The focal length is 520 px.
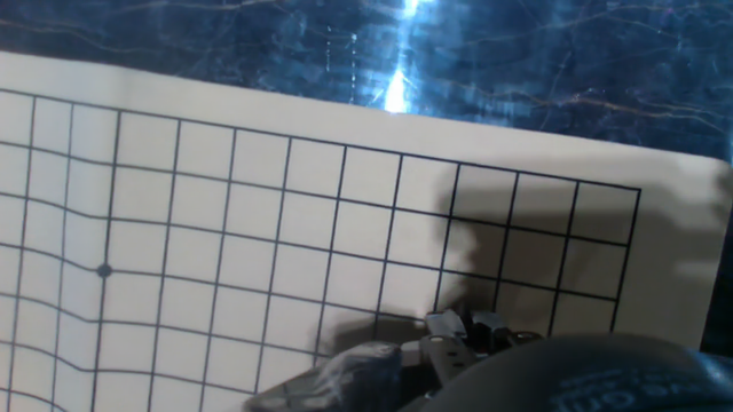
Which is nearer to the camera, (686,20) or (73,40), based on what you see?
(686,20)

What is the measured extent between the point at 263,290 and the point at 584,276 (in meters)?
0.13

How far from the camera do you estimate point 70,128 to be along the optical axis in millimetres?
225

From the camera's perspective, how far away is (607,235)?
0.21m

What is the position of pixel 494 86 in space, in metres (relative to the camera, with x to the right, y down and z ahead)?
(0.048, -0.049, 0.208)

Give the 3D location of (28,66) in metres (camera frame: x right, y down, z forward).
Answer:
(-0.150, -0.062, 0.225)

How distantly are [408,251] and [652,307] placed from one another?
0.329 ft

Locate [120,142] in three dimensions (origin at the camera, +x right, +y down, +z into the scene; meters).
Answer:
(-0.109, -0.029, 0.224)

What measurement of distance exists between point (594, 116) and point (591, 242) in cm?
5.0

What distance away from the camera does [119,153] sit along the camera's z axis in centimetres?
22.4

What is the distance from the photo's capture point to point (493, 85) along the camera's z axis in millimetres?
208

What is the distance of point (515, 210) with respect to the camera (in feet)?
0.69

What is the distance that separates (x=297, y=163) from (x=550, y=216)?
0.11 meters

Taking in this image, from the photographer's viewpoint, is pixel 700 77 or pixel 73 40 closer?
pixel 700 77

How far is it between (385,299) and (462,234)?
42mm

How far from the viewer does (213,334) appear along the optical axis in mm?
228

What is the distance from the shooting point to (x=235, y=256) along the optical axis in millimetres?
224

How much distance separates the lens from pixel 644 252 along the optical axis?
208mm

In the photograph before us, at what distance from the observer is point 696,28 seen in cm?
20.0

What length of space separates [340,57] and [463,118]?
56mm
